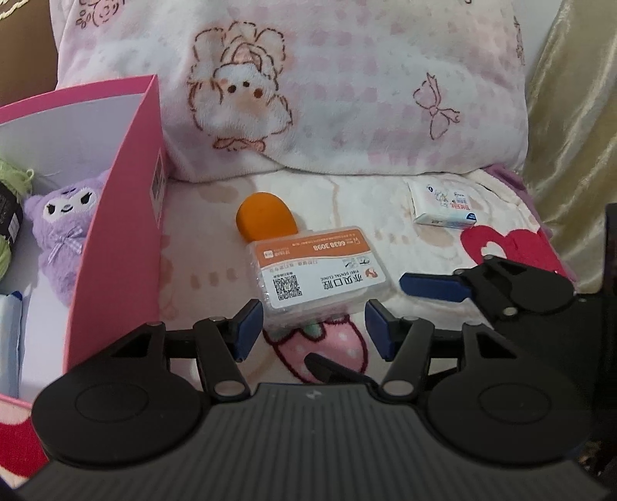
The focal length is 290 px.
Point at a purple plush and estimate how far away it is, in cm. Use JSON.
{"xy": [67, 209], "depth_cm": 15.3}
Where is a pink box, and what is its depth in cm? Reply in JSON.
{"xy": [93, 136], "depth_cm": 17.2}
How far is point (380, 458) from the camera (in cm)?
4.0
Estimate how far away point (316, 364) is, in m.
0.151
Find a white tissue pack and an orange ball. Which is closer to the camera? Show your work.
White tissue pack: pixel (440, 204), depth ≈ 27.7 cm
Orange ball: pixel (262, 218), depth ≈ 20.0 cm
Compare the depths: 20.0 < 27.7
Answer: orange ball
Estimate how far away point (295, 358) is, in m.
0.174
